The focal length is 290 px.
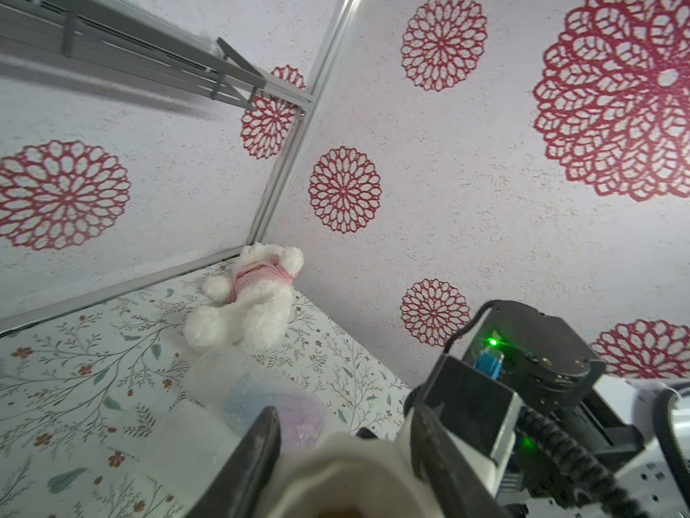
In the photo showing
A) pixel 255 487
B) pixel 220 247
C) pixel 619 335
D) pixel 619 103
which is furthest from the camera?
pixel 220 247

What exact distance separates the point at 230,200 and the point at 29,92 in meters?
0.389

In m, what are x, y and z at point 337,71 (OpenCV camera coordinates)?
(-0.017, -0.420, 0.687)

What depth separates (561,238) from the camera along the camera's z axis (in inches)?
22.63

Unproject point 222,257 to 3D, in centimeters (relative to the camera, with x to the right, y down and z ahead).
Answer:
(-32.0, -0.5, 76.3)

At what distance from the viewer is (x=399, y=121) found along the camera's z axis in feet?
2.161

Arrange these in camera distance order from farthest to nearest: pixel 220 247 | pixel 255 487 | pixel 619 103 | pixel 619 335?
pixel 220 247, pixel 619 335, pixel 619 103, pixel 255 487

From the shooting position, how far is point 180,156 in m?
0.521

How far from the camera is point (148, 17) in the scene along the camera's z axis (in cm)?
35.7

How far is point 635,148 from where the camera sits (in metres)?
0.501

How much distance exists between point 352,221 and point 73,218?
1.760 feet

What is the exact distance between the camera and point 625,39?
18.77 inches

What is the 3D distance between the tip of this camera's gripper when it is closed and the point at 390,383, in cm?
63.7

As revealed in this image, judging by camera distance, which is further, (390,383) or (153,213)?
(390,383)

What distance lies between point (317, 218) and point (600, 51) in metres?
0.653

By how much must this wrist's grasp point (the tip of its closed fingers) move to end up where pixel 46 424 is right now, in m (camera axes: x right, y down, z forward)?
(-0.358, 0.136, 0.257)

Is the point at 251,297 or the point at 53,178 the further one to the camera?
the point at 251,297

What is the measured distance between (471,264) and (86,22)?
705 millimetres

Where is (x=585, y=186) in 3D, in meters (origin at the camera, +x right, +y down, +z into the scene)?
(0.458, -0.129, 0.540)

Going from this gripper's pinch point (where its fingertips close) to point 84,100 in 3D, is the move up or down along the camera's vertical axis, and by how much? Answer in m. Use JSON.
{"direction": "up", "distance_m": 0.234}

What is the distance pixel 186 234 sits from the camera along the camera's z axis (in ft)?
2.094

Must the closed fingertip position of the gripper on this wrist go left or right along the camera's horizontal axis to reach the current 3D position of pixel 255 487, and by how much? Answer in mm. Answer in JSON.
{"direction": "left", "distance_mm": 22}

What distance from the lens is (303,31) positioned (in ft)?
1.913

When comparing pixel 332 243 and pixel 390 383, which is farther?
pixel 332 243

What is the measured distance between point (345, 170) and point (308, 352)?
16.67 inches

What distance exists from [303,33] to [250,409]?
0.656m

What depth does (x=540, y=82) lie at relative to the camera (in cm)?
53.6
